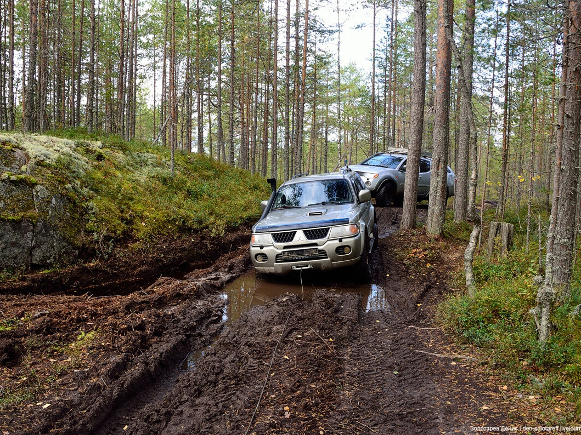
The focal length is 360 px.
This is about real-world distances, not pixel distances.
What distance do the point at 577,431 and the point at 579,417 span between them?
0.19 metres

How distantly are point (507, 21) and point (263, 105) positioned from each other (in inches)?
819

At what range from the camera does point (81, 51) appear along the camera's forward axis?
22.2 metres

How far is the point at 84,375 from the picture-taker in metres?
3.38

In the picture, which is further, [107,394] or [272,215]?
[272,215]

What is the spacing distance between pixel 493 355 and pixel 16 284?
693cm

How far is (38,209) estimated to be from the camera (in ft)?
22.3

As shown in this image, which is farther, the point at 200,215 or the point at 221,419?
the point at 200,215

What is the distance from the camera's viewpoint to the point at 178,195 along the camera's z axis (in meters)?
11.2

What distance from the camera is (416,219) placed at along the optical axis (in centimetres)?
1082

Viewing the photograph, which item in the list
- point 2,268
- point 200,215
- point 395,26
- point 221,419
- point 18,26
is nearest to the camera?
point 221,419

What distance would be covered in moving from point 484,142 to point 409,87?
58.9 feet

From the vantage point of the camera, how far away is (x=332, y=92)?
34389mm

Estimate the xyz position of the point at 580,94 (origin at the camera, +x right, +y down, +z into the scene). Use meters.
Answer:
(4.07, -1.73, 5.25)

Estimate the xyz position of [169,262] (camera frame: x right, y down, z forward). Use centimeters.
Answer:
(-270, 101, 793)

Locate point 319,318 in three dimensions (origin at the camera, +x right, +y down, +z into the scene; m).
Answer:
(0.39, 1.38, 4.95)

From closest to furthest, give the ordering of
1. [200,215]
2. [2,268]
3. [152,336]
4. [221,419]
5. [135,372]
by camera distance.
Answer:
[221,419]
[135,372]
[152,336]
[2,268]
[200,215]

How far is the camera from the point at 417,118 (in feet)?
30.9

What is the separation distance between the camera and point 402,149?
14096mm

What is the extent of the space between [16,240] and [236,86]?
24794 mm

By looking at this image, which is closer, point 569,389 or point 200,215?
point 569,389

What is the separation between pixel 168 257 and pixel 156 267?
47cm

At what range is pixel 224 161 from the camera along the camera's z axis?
24515 millimetres
